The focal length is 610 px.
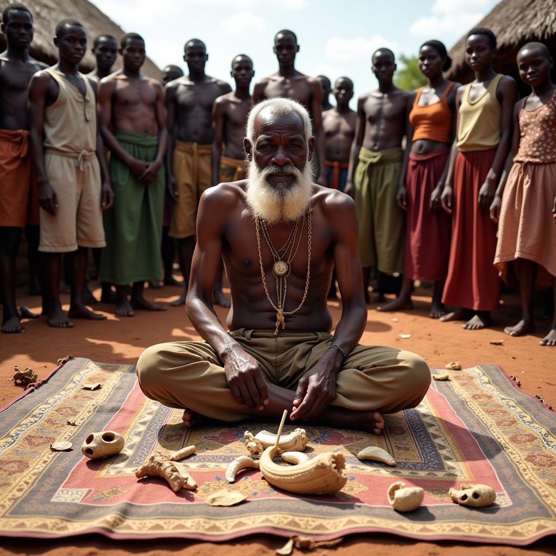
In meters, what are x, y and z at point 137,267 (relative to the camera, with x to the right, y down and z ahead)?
(-1.59, -0.12, 6.87)

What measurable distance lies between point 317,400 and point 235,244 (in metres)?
1.06

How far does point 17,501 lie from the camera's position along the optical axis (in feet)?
7.87

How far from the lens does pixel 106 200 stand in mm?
6359

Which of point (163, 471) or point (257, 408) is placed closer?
point (163, 471)

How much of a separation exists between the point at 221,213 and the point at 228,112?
159 inches

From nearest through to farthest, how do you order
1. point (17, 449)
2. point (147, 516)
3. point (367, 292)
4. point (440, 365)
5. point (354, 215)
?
point (147, 516)
point (17, 449)
point (354, 215)
point (440, 365)
point (367, 292)

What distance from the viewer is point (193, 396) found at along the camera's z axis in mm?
3113

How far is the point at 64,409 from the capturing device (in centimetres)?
354

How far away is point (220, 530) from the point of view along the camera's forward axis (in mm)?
2215

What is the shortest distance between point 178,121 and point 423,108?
296 cm

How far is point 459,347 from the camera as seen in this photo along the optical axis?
17.6 feet

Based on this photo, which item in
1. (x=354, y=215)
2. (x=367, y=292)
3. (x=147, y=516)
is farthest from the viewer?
(x=367, y=292)

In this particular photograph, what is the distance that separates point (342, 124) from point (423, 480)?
263 inches

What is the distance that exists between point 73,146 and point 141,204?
3.64 feet

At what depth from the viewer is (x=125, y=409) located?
11.7 ft

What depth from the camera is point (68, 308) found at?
7.05m

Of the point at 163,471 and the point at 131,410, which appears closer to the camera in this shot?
the point at 163,471

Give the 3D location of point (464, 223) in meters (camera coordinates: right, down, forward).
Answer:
(1.97, -0.58, 6.43)

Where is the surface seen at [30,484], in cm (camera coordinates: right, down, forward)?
(-104, 86, 256)

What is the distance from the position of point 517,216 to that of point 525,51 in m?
1.48

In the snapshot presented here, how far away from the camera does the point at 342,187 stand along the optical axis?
8500mm

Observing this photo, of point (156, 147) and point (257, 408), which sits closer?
point (257, 408)
